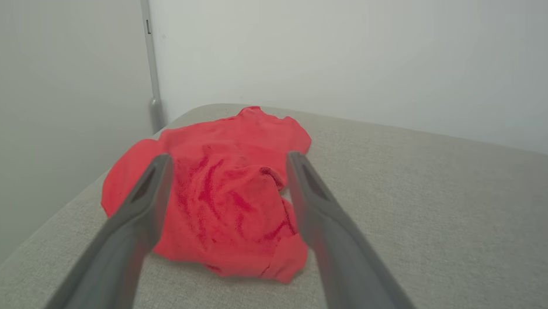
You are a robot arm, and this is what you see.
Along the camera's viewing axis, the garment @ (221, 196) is 274 millimetres out.
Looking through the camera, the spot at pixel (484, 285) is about 247 millimetres away.
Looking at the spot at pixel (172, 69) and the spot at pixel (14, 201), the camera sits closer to the spot at pixel (14, 201).
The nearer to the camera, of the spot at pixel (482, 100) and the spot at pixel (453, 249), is the spot at pixel (453, 249).
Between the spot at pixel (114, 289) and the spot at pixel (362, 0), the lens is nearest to the spot at pixel (114, 289).
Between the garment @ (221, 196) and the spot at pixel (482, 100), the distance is 631 millimetres.
